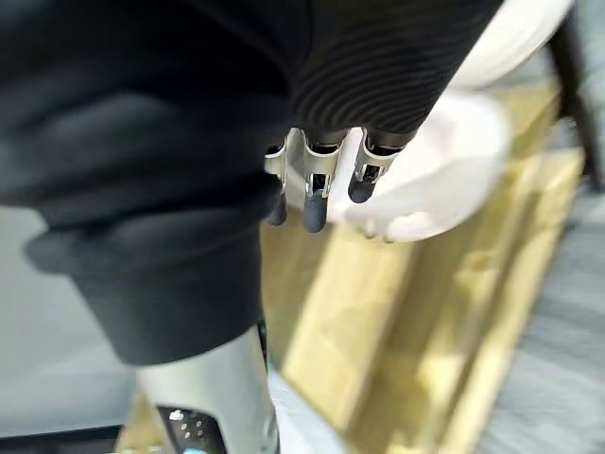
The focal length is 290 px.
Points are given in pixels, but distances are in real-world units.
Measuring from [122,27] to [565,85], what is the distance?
36.2 cm

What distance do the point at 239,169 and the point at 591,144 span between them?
47.8cm

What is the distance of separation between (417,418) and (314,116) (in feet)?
1.239

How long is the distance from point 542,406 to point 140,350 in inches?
24.06

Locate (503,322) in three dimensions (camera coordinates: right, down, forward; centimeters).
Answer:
(31.3, 12.6, 42.5)

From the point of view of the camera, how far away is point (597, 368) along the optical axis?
0.396 metres

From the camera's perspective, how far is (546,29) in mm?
141

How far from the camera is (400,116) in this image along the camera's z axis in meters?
0.082

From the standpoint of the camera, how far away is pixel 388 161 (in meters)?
0.127

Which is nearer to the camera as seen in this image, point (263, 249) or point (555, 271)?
point (263, 249)

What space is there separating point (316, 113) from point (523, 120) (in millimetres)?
326

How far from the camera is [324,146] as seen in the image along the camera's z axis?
120 millimetres

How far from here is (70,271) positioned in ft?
0.153

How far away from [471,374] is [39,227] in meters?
0.577

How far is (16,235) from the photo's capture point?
24.7cm

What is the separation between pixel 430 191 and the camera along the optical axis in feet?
0.554

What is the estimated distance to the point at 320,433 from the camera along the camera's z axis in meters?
0.208

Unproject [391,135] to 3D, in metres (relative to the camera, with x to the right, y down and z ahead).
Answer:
(0.035, -0.037, 0.102)

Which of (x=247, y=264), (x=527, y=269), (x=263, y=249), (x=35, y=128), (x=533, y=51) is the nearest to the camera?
(x=35, y=128)

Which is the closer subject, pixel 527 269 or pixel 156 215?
pixel 156 215

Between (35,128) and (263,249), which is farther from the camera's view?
(263,249)

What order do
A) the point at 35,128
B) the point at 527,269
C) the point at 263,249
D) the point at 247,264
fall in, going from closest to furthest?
the point at 35,128 < the point at 247,264 < the point at 263,249 < the point at 527,269

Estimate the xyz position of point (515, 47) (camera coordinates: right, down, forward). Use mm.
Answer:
(113, -97, 143)
